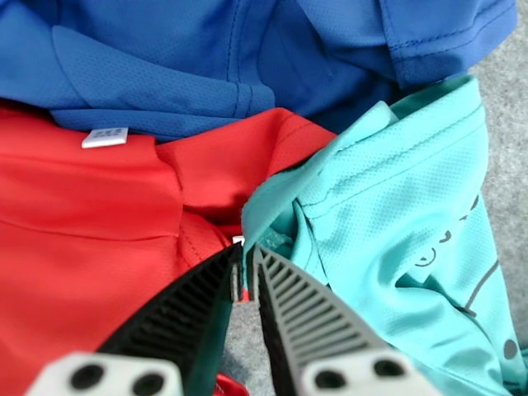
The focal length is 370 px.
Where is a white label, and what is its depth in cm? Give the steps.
Pixel: (106, 137)
Opposite edges: (84, 139), (127, 136)
Size in pixels = √((127 − 84)² + (139 − 136)²) = 43 px
Real size ≈ 1.5 cm
Depth = focal length × real size / size in pixels = 370 × 1.5 / 43 = 12.9 cm
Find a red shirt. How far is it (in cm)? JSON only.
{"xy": [91, 223], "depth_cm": 13.1}
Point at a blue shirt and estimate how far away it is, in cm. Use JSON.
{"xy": [206, 49], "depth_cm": 15.1}
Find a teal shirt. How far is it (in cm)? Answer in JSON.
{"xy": [396, 214], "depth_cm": 14.9}
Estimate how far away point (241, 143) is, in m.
0.145
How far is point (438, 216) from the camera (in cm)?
15.5
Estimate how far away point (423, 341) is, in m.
0.175
